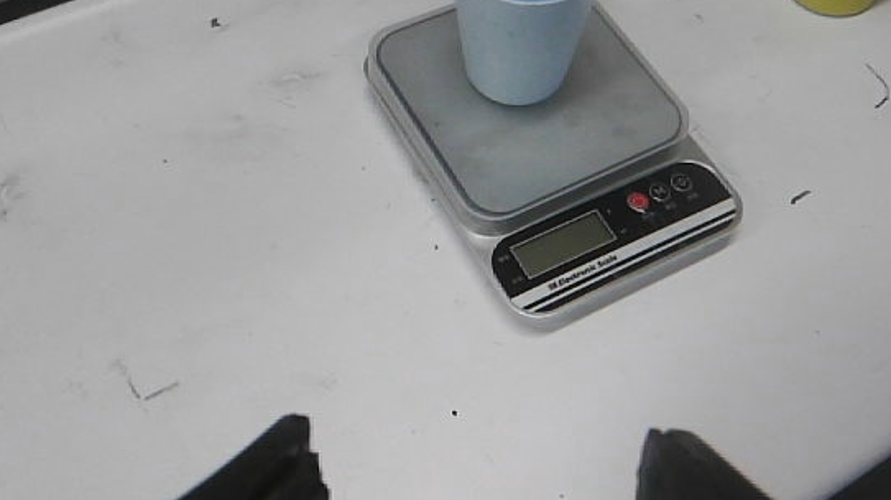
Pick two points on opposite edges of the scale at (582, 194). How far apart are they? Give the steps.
True size ≈ 14.4 cm
Opposite edges: (443, 203), (655, 76)
Apparent size = sqrt((655 - 443)^2 + (203 - 76)^2) = 247 px
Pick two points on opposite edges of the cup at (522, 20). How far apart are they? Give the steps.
True size ≈ 6.3 cm
Opposite edges: (457, 20), (586, 20)
Apparent size = 586 - 457 = 129 px
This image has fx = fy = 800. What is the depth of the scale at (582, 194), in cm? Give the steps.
Depth = focal length * true size / apparent size = 800 * 14.4 / 247 = 46.6 cm
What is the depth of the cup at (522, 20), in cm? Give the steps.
Depth = focal length * true size / apparent size = 800 * 6.3 / 129 = 39.1 cm
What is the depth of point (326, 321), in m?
0.42
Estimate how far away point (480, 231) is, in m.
0.42
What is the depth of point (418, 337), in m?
0.41
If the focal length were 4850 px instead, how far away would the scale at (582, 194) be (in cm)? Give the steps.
Depth = focal length * true size / apparent size = 4850 * 14.4 / 247 = 282.8 cm
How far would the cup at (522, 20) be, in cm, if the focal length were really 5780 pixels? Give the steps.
Depth = focal length * true size / apparent size = 5780 * 6.3 / 129 = 282.3 cm
